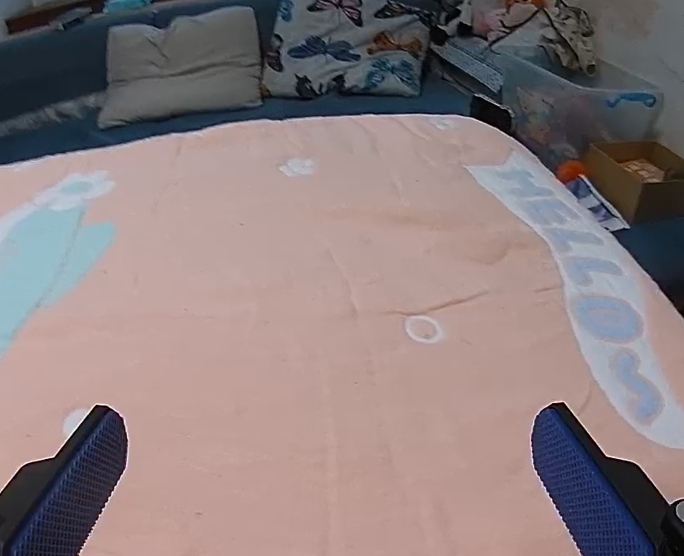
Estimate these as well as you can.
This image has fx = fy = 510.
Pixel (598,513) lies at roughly 7.7 cm from the camera.
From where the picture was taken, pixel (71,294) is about 37.6 cm away.
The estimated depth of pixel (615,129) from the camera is 114.3 cm.
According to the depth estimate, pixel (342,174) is 52.8 cm from the camera.
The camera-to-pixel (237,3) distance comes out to 176.0 cm.
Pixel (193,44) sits 166.8 cm from the camera.
